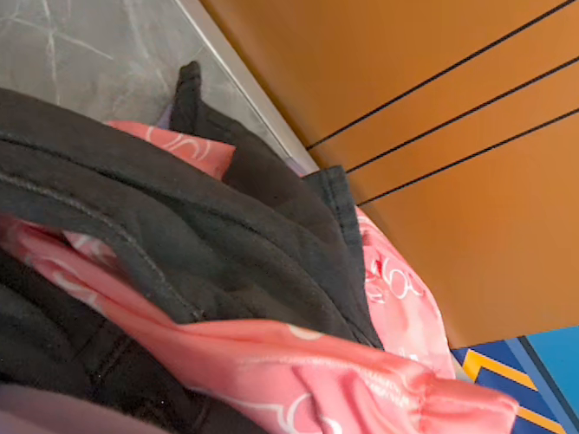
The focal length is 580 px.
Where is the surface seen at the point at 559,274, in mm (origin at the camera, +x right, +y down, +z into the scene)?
(260, 51, 521)

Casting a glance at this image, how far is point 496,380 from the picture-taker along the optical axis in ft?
2.142

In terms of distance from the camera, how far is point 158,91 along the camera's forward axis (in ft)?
1.537

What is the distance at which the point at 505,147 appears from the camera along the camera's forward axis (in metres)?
0.475

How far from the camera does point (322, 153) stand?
1.912ft

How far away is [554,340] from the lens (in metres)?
0.574

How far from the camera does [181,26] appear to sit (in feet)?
1.643

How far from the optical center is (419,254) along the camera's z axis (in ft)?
1.969

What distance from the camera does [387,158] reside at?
54.6cm

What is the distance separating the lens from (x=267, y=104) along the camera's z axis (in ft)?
1.804

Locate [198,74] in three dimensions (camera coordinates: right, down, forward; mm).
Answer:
(-65, -99, 471)
